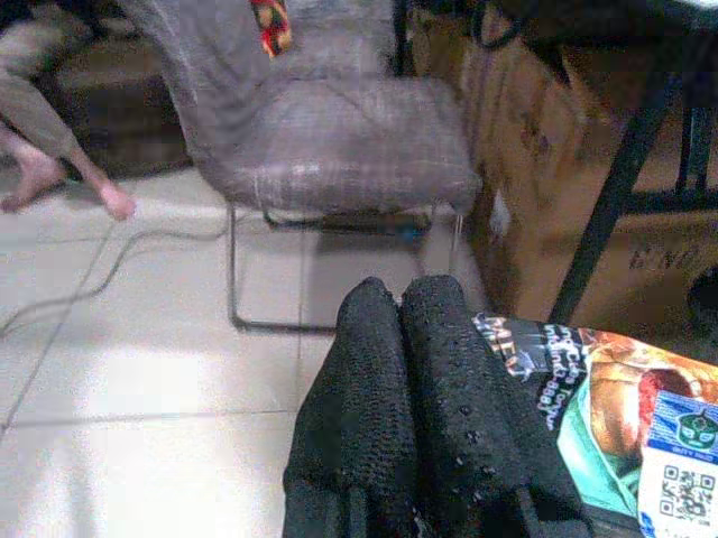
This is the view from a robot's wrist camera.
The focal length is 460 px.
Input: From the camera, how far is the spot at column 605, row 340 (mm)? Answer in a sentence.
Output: Looking through the camera, the spot at column 605, row 340 is about 116 mm away.
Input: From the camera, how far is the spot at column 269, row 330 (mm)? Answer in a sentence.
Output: Looking through the camera, the spot at column 269, row 330 is about 1031 mm away.
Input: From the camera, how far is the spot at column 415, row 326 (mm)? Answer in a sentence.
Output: Looking through the camera, the spot at column 415, row 326 is about 80 mm away.
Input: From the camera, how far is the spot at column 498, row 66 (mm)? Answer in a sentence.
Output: Looking through the camera, the spot at column 498, row 66 is about 1007 mm away.
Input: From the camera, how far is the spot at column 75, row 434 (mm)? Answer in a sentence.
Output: Looking through the camera, the spot at column 75, row 434 is about 862 mm away.
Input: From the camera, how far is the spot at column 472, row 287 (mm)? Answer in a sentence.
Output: Looking through the camera, the spot at column 472, row 287 is about 1139 mm away.
